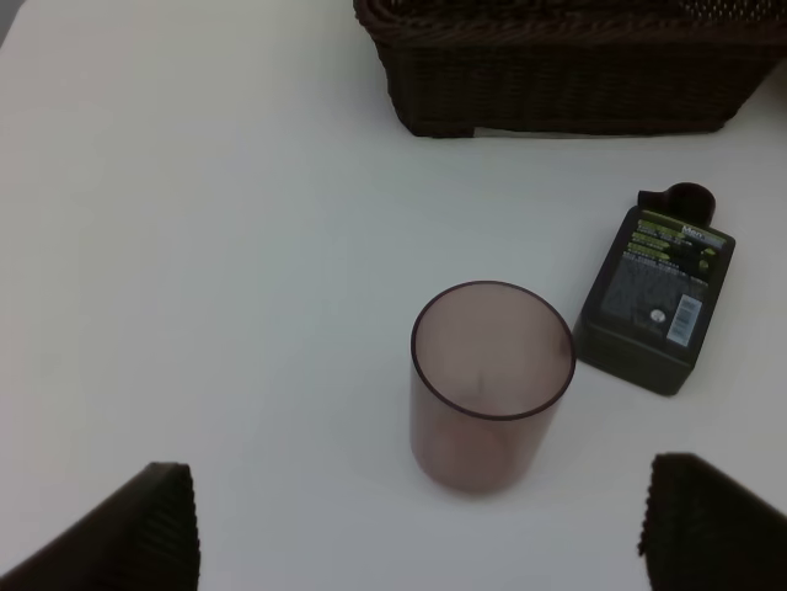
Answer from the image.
[request] For the part of the dark basket at (566, 88) to be deleted by the crop, which half of the frame should be trimmed off, left or right?
[reply] right
[request] If the green bottle at (657, 296) were moved to the other side of the cup, which way would it travel in the picture, right or left?
[reply] left
[request] If the camera image is displayed rotated a half-turn, which side, right or left, would the cup be on relative to the green bottle at (657, 296)?
[reply] right
